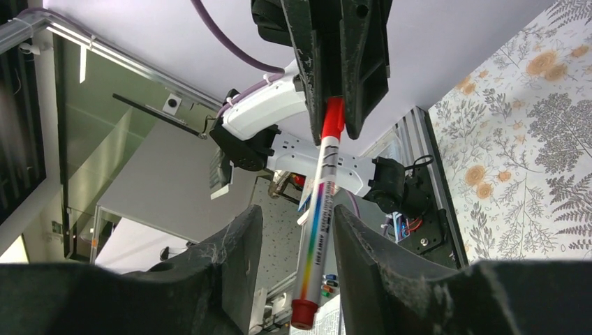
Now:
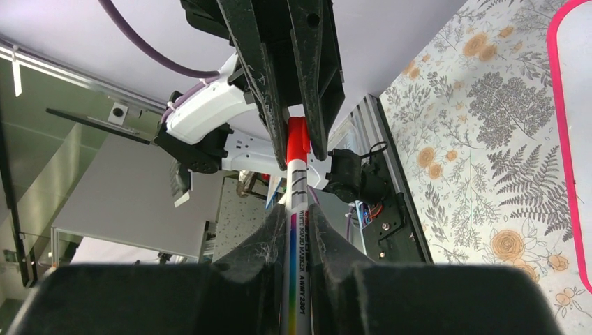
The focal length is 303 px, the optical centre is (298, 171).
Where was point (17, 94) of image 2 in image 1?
[81, 79]
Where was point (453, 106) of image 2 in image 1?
[510, 125]
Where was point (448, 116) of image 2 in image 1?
[504, 135]
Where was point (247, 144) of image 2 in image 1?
[293, 145]
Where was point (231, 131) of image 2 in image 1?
[279, 132]
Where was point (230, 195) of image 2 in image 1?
[261, 195]
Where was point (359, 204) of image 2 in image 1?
[396, 216]
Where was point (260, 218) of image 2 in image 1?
[287, 220]
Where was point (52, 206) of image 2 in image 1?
[96, 186]
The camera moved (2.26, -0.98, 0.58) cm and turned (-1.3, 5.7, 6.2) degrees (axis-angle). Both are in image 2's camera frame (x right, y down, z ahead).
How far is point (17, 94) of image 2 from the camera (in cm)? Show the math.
In image 1: (81, 79)
Lens distortion: small
Corrected for the turn = (81, 79) rotated by (1.3, -5.7, -6.2) degrees = (20, 91)
Shift in x = 20 - 17 = 3 px, too small to triangulate
Estimated depth ≈ 271.9 cm
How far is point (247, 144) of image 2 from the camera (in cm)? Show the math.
In image 1: (293, 145)
Lens distortion: small
Corrected for the turn = (293, 145) rotated by (1.3, -5.7, -6.2) degrees = (260, 140)
Shift in x = 260 - 247 = 13 px
Pixels from centre = 260 - 298 = -38 px
Depth = (focal length · move right - pixels from centre · move ahead) / shift = (303 · 2.26 - (-38) · 0.58) / 13 = (684.78 - (-22.04)) / 13 = 706.82 / 13 = 54.4 cm
